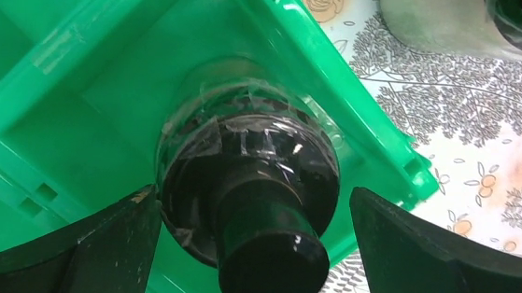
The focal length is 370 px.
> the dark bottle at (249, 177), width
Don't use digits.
two inches
